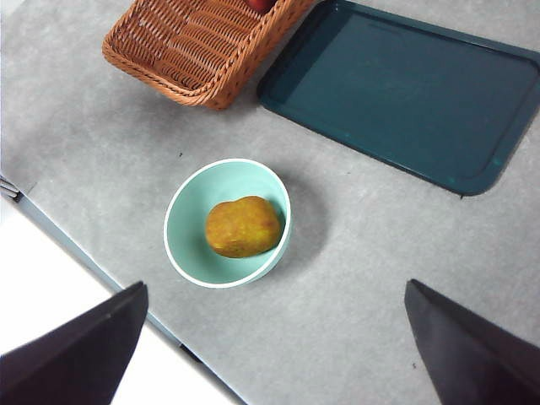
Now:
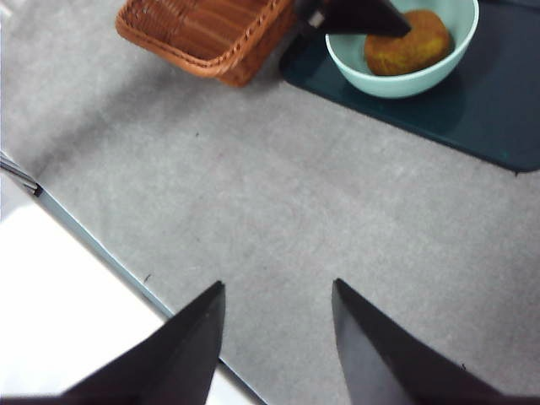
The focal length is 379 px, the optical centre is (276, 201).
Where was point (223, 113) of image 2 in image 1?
[205, 135]
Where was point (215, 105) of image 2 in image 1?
[197, 127]
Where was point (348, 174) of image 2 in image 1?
[317, 194]
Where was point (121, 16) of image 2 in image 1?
[108, 42]
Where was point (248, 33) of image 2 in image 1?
[227, 65]
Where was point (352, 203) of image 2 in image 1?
[321, 221]
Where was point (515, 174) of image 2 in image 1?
[461, 197]
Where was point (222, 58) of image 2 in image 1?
[203, 89]
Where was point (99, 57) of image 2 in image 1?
[86, 76]
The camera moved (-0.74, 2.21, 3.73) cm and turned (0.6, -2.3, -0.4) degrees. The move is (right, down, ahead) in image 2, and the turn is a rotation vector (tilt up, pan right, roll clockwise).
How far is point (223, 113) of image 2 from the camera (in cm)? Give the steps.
Same point in image 1: (205, 135)
Lens distortion: small
Corrected for the turn = (205, 135) rotated by (-0.6, 2.3, 0.4) degrees = (221, 139)
Parallax in y = 139 - 113 = 26 px
Pixels from centre = 139 - 201 = -62 px
Depth = (focal length × move down - pixels from centre × move ahead) / parallax = (379 × 2.21 - (-62) × 3.73) / 26 = (837.59 - (-231.26)) / 26 = 1068.85 / 26 = 41.1 cm
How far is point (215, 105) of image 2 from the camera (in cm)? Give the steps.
Same point in image 1: (197, 127)
Lens distortion: small
Corrected for the turn = (197, 127) rotated by (-0.6, 2.3, 0.4) degrees = (213, 131)
Parallax in y = 131 - 105 = 26 px
Pixels from centre = 131 - 201 = -70 px
Depth = (focal length × move down - pixels from centre × move ahead) / parallax = (379 × 2.21 - (-70) × 3.73) / 26 = (837.59 - (-261.1)) / 26 = 1098.69 / 26 = 42.3 cm
